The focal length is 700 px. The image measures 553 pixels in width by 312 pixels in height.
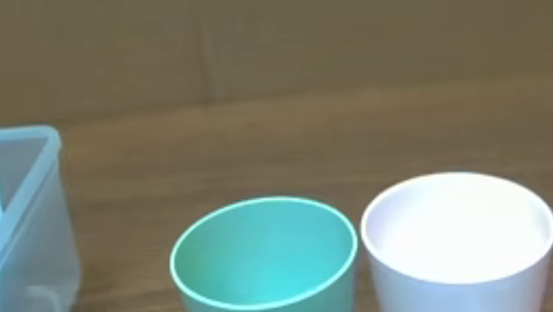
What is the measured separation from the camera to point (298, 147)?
0.544 m

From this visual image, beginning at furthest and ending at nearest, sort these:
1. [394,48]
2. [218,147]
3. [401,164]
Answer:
[394,48], [218,147], [401,164]

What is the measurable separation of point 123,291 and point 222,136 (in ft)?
0.635

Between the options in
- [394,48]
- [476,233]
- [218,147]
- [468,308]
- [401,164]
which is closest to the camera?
[468,308]

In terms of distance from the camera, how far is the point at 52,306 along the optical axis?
37.4 centimetres

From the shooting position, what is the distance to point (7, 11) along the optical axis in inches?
23.67

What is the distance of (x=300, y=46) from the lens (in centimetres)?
60.5

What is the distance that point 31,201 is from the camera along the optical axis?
33.1 cm

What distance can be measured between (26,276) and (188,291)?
0.106 metres

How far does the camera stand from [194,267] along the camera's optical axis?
30.9cm

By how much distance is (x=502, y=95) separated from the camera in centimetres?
57.4

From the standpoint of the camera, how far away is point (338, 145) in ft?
1.765

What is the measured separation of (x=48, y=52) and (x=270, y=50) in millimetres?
201

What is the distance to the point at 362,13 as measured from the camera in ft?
1.935

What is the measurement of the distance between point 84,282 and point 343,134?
9.08 inches

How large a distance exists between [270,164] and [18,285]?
23.9 cm

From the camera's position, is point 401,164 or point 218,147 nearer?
point 401,164

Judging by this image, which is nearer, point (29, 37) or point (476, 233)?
point (476, 233)

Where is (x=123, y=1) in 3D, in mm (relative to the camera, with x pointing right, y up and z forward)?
(-132, 134, 592)

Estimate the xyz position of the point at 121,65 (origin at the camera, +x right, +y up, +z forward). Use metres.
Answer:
(-0.140, 0.082, 0.621)

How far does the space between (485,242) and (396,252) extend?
4.1 cm

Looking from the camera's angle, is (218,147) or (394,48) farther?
(394,48)

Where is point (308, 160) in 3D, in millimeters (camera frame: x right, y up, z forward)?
(23, -3, 524)
